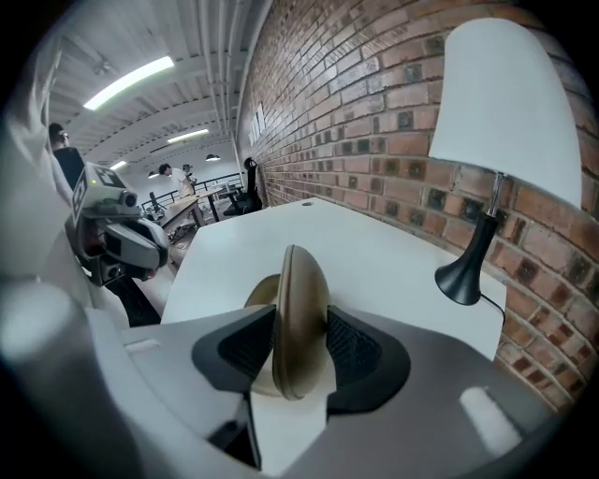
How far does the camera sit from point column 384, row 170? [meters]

0.342 meters

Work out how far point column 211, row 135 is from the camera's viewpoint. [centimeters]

318.8 centimeters

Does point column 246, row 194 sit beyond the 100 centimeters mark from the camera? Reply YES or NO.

YES

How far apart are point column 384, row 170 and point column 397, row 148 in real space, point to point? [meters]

0.072 meters

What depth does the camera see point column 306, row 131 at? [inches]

24.1 inches

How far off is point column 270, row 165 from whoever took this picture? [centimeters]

133.8 centimeters

